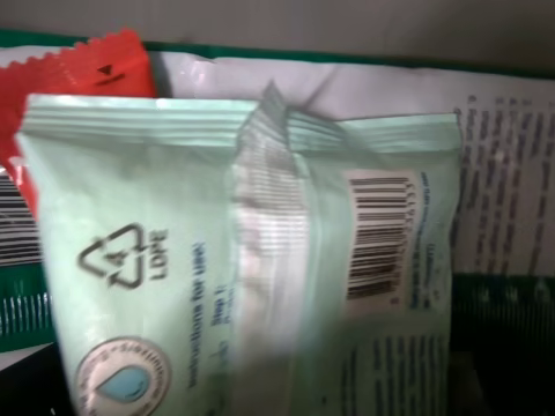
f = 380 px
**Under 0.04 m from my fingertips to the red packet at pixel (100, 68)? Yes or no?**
no

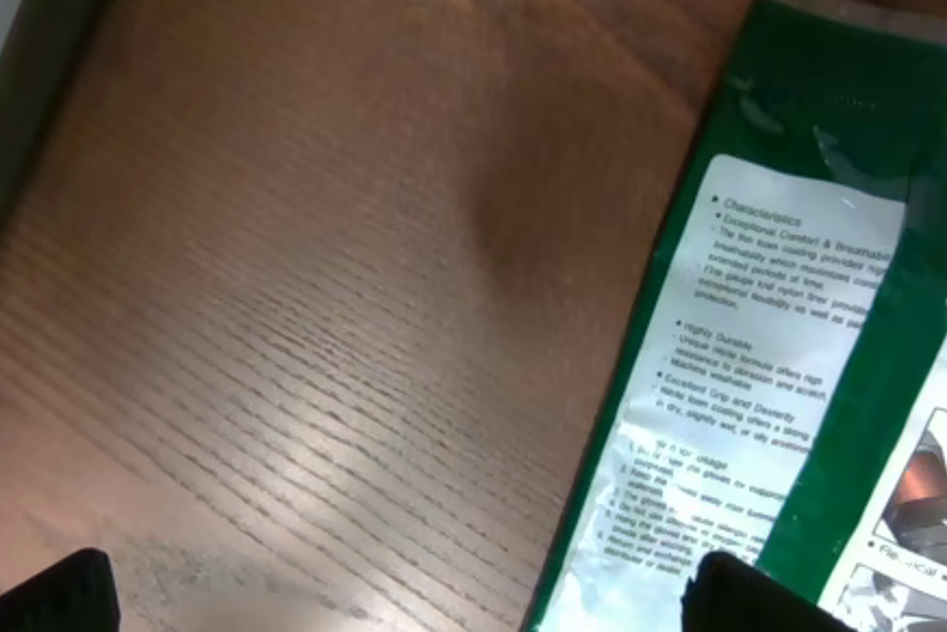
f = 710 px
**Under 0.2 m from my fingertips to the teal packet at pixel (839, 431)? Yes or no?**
yes

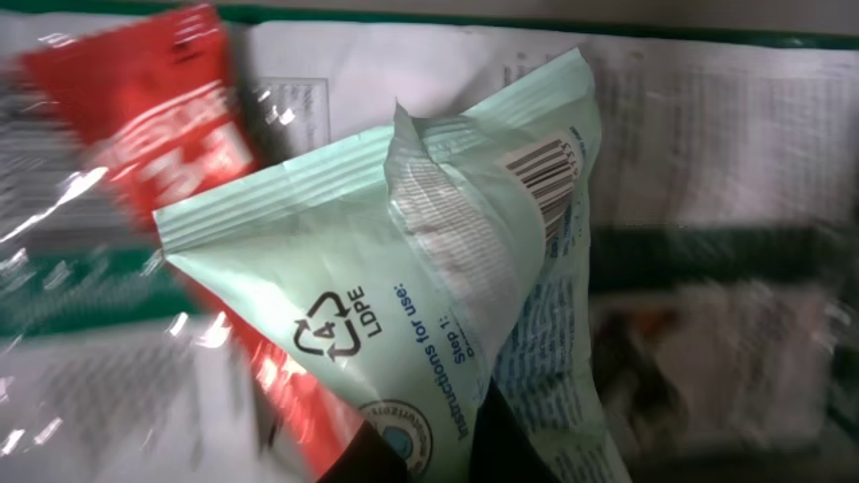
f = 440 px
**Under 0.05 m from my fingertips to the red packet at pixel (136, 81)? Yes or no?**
no

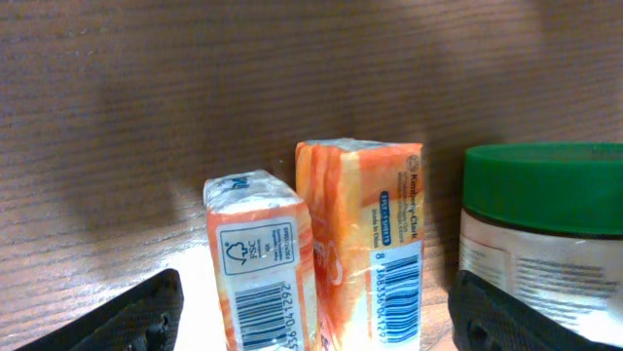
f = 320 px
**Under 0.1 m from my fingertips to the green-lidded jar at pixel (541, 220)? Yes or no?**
yes

